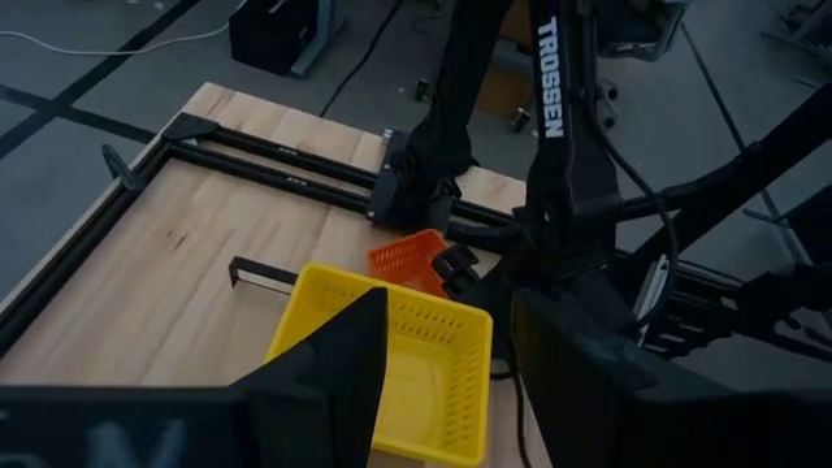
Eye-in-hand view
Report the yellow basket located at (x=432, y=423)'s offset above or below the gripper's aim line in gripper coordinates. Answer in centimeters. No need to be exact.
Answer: Down: 19 centimeters.
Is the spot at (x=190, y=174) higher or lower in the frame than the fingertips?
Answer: Higher.
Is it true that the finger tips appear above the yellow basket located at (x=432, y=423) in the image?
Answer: Yes.
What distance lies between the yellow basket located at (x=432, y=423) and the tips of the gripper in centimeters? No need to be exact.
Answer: About 24 centimeters.
